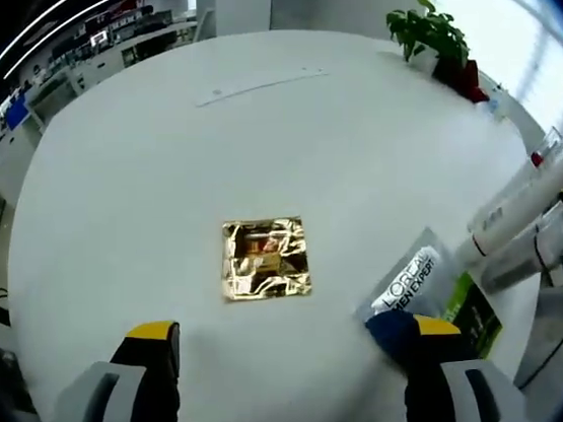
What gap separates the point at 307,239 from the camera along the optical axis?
0.169 meters

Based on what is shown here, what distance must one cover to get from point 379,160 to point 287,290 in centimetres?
18.0

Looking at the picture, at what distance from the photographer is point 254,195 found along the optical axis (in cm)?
19.1

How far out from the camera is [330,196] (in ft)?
0.637

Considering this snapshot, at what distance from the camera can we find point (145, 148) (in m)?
0.227

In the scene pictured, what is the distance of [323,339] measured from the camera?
12.6cm

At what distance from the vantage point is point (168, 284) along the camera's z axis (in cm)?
14.2

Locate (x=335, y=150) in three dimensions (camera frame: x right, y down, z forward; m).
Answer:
(0.060, -0.069, 0.231)

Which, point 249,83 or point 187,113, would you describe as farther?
point 249,83

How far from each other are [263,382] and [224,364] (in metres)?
0.029

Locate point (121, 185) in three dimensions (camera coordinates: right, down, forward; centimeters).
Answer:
(-18.2, -3.2, 19.4)

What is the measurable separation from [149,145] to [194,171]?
3.76 inches

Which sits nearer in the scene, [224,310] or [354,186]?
[224,310]

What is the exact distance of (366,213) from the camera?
185mm

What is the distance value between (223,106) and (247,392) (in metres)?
0.329

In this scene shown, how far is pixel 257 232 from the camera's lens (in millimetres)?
170

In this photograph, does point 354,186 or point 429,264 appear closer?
point 429,264

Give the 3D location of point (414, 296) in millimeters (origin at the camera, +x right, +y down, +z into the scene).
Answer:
(106, 67, 138)

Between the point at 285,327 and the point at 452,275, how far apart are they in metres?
0.161

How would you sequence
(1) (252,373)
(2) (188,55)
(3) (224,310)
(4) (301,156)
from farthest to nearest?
(2) (188,55) > (4) (301,156) > (3) (224,310) > (1) (252,373)

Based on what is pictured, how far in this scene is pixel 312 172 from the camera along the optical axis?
20.9 cm

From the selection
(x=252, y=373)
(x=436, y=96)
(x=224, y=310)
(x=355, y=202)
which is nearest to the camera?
(x=252, y=373)

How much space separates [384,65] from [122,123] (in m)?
0.721
